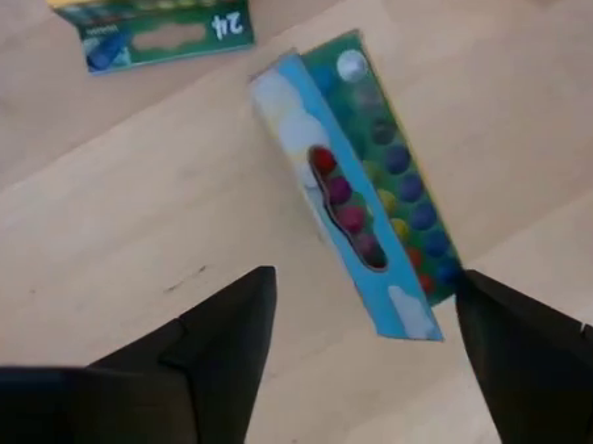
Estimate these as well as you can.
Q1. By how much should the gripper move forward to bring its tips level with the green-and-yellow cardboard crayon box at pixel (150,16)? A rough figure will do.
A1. 9 centimetres.

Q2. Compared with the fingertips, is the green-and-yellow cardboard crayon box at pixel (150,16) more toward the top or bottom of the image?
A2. Top.

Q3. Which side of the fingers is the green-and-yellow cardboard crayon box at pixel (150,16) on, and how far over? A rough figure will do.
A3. Left 8 centimetres.

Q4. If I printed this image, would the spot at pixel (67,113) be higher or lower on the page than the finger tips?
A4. Higher.

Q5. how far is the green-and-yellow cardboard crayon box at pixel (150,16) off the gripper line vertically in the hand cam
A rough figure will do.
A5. Up 7 centimetres.

